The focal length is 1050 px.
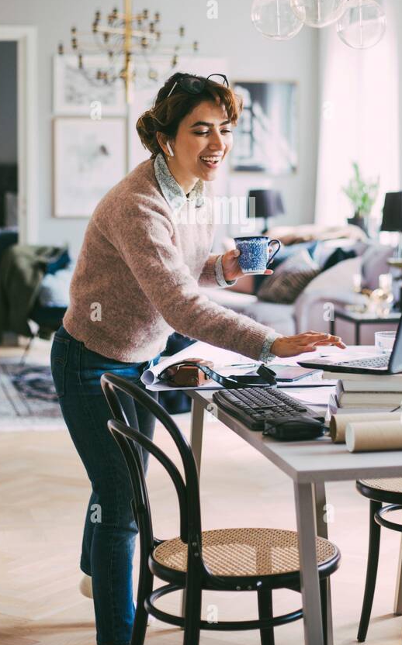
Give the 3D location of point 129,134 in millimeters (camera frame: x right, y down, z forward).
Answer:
(-602, -1575, 8754)

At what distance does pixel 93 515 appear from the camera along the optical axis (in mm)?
2709

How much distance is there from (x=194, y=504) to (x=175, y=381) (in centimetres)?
41

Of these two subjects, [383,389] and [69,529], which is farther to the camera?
[69,529]

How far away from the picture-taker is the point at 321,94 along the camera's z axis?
29.2 ft

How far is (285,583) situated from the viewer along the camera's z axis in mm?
2086

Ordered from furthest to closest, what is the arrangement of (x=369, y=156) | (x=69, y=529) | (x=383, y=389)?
(x=369, y=156) → (x=69, y=529) → (x=383, y=389)

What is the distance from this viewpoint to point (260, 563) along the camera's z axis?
7.03 ft

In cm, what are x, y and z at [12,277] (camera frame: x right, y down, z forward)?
(-133, -32, 745)

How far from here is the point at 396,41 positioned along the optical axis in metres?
7.31

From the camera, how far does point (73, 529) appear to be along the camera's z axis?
153 inches

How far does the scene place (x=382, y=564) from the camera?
3515 mm

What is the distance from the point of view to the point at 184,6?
876cm

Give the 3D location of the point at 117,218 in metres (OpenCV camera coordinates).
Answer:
(-0.18, -0.23, 2.32)

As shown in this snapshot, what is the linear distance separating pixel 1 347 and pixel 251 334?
6.31 metres

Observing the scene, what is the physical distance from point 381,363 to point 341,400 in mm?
172

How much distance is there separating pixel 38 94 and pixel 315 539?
7.16 metres

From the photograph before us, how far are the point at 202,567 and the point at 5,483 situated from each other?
2.55m

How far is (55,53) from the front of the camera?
8.57 m

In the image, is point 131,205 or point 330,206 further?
point 330,206

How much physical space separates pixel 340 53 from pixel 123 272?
657cm

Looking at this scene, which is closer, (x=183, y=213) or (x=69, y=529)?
(x=183, y=213)

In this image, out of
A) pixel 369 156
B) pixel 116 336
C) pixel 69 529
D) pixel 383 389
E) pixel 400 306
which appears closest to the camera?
pixel 383 389
